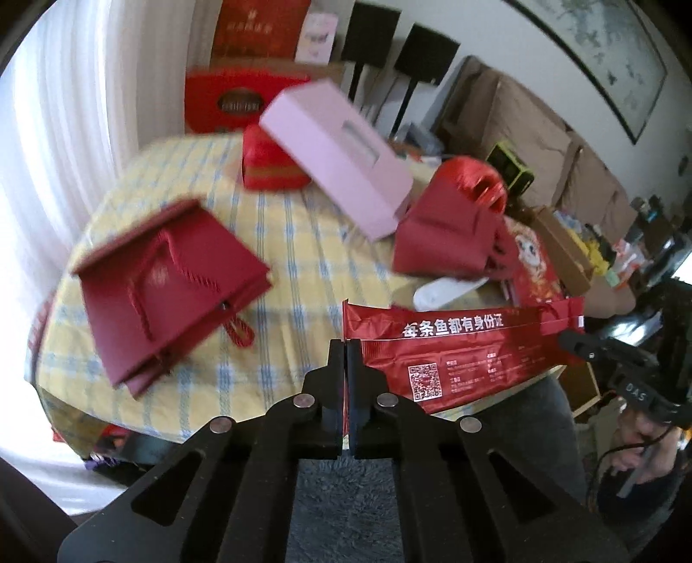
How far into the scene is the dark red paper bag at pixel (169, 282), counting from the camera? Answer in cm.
approx. 16.1 centimetres
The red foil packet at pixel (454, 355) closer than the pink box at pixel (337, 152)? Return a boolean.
true
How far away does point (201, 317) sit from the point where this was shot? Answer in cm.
approx. 15.0 centimetres
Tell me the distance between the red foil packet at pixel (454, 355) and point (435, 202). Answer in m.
approx. 0.152 metres
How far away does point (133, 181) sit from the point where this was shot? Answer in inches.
approx. 10.0 inches
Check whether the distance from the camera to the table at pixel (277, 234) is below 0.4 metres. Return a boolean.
true
